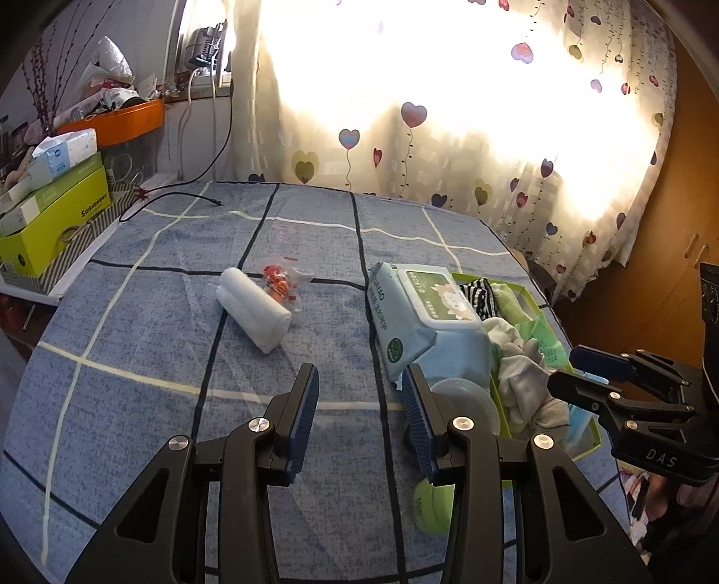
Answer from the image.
| the surface at (214, 243) camera distance (inches) | 14.1 |
| the rolled white cloth at (254, 310) distance to camera (inches) | 10.1 |
| distance camera to the surface at (314, 479) (inches) | 7.1 |
| farther object (the surface at (277, 269) | the surface at (279, 422)) | surface at (277, 269) |
| camera range to the surface at (320, 410) (inches) | 8.9 |
| the surface at (221, 310) depth from viewpoint (inches) | 11.0 |
| estimated depth of the surface at (442, 294) (inches) | 10.4 |
